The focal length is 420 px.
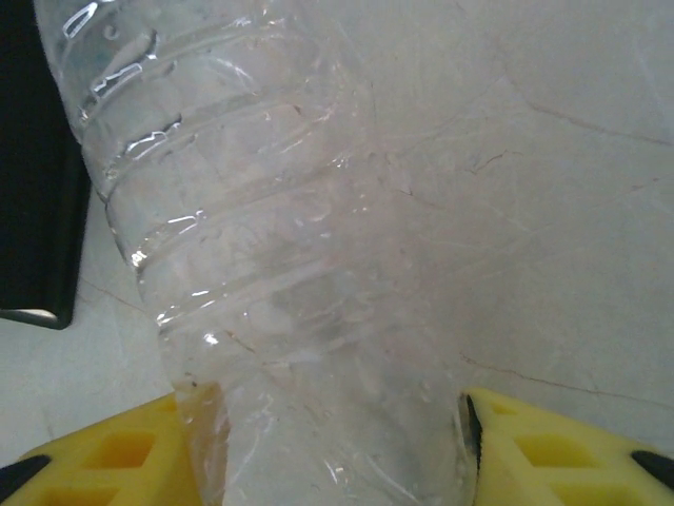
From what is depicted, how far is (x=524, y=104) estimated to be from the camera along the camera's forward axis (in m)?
0.11

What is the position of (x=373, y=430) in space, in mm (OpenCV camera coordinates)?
(11, 47, 109)

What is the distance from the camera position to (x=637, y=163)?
0.328ft

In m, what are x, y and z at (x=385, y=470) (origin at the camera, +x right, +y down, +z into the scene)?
(0.014, 0.057, 0.108)

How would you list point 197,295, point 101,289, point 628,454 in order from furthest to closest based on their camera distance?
point 101,289, point 197,295, point 628,454

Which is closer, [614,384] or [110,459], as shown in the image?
[110,459]

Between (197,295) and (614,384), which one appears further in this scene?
(197,295)

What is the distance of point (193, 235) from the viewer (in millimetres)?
123

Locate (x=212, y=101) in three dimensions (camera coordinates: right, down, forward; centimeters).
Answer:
(-3.7, -4.8, 12.9)

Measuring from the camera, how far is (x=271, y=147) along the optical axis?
0.404ft

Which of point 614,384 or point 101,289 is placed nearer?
point 614,384

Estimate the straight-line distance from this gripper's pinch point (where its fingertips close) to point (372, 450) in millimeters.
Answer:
25

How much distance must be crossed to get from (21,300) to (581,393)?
167mm

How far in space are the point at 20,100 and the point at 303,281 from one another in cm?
10.5

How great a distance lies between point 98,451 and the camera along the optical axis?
6.4cm

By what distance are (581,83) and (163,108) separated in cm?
12.0

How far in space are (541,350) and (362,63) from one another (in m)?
0.10

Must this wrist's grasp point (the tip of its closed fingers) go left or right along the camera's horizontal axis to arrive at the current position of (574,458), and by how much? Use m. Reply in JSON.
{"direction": "right", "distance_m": 0.035}

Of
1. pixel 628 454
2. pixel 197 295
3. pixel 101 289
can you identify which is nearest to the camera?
pixel 628 454

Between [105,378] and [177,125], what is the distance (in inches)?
3.57

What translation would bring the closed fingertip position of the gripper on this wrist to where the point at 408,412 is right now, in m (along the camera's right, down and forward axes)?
(0.019, 0.007, 0.016)

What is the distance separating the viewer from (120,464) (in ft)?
0.21

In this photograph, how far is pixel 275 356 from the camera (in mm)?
113

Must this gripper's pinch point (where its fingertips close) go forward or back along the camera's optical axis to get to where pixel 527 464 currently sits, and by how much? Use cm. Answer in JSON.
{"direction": "back", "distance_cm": 3.3}

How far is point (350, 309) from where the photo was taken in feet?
0.37

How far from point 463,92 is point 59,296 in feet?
0.49

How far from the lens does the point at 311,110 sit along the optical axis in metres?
0.12
